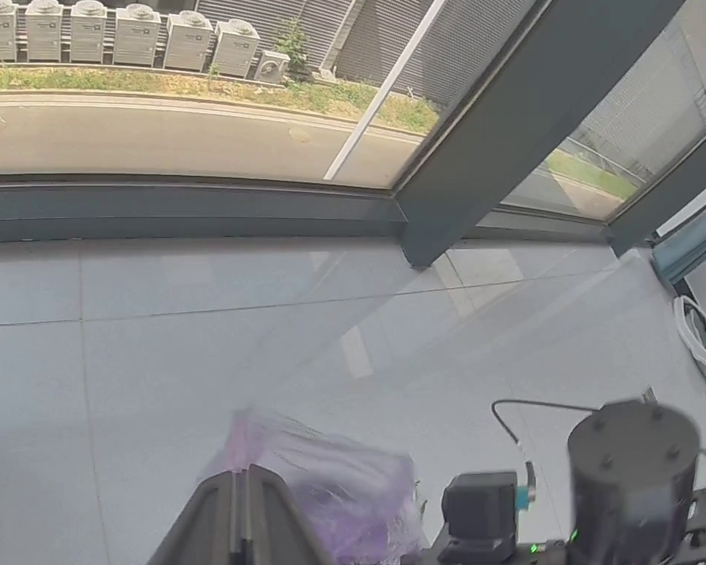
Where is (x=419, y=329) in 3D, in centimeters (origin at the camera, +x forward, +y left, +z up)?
(73.8, -12.5, -8.7)

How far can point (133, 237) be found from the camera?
505 mm

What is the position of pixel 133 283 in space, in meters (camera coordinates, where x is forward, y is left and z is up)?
(0.479, 0.305, -0.003)

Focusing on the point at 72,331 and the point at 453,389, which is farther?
the point at 453,389

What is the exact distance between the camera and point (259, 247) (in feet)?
2.083

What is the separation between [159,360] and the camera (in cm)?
45.0

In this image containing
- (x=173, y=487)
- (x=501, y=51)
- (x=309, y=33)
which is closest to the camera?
(x=173, y=487)

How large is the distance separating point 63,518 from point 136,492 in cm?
8.9

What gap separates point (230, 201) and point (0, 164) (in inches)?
14.49

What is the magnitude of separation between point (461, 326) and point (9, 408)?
79.0 centimetres

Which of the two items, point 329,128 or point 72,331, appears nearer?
point 72,331

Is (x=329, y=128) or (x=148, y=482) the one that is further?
(x=329, y=128)

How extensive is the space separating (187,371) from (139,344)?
0.243 ft

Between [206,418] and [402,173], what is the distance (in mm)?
608

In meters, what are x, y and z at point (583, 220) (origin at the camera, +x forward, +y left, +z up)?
(1.541, -0.956, 0.242)

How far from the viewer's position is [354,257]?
0.747m

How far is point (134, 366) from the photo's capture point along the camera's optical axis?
42.7 cm

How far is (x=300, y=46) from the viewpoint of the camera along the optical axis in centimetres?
49.0

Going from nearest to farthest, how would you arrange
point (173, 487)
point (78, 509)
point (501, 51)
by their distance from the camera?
point (78, 509)
point (173, 487)
point (501, 51)

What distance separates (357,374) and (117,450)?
0.369 meters

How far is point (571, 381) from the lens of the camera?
96.3cm

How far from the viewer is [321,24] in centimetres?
47.2

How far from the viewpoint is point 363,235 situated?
30.77 inches
